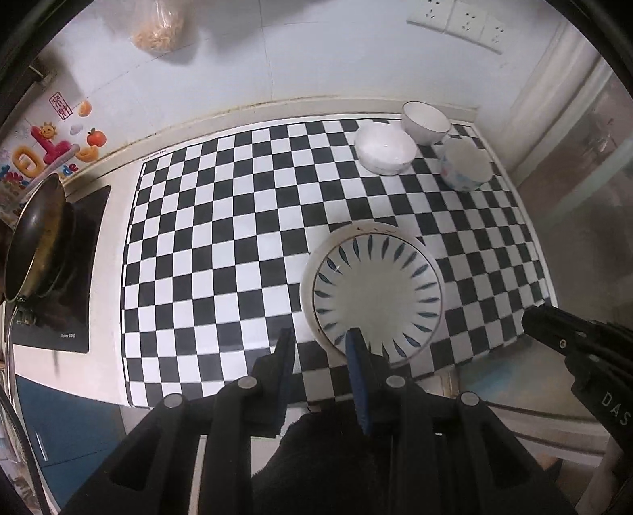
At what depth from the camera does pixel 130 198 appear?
0.428 m

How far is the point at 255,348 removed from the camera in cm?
32.7

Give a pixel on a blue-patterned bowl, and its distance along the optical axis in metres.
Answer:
(465, 165), 0.390 metres

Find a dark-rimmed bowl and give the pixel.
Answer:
(425, 120)

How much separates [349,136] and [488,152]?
0.389 meters

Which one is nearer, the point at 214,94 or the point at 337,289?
the point at 337,289

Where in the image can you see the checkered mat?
(215, 237)

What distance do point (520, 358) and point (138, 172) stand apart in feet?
3.938

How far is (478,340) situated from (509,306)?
0.107 metres

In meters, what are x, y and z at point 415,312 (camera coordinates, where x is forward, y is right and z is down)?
(0.323, 0.140, 0.076)

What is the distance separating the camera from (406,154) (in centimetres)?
41.5

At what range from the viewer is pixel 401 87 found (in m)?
0.461

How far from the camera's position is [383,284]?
1.113 feet

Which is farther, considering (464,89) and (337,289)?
(464,89)

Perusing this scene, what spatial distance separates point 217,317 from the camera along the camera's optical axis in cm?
34.3

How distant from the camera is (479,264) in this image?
38.0 centimetres

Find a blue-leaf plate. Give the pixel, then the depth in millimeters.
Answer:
[377,294], 335 millimeters

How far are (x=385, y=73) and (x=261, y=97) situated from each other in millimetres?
281

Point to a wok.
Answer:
(34, 246)

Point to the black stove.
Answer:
(61, 278)

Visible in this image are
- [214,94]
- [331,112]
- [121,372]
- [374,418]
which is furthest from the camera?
[331,112]

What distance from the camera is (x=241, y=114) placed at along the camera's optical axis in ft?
1.544

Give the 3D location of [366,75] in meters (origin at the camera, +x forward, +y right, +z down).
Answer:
(0.428, 0.109, -0.402)
